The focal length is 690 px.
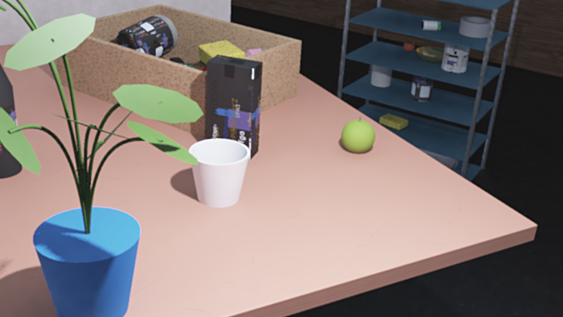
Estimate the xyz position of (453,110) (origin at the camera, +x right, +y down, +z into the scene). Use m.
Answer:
(0.618, -0.172, 2.488)

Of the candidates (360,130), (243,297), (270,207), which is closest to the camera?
(243,297)

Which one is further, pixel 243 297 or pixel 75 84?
pixel 75 84

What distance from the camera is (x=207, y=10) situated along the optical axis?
1.883m

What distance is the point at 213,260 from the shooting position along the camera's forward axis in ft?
3.003

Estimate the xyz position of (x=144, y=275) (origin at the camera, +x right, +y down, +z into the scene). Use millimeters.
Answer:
(-173, 147, 877)

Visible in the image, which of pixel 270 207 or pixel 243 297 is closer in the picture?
pixel 243 297

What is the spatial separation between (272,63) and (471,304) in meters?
0.975

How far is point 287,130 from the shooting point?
4.295ft

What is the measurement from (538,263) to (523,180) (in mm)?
577

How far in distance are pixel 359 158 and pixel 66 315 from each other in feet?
2.000

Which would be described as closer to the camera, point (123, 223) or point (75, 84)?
point (123, 223)

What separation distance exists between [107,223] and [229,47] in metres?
0.691

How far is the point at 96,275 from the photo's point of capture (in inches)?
28.86

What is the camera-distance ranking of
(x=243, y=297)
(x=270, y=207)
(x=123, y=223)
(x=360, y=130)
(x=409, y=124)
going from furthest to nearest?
(x=409, y=124) > (x=360, y=130) > (x=270, y=207) > (x=243, y=297) > (x=123, y=223)

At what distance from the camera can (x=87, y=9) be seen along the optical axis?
68.03 inches

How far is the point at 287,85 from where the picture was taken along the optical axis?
143.6 cm

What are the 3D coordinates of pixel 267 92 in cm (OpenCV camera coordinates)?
(-2.8, -13.1, 138.1)

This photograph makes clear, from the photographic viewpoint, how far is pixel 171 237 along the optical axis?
0.959m

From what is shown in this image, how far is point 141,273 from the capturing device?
2.886ft

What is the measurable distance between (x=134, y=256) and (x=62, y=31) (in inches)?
10.62

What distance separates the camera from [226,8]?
6.258ft
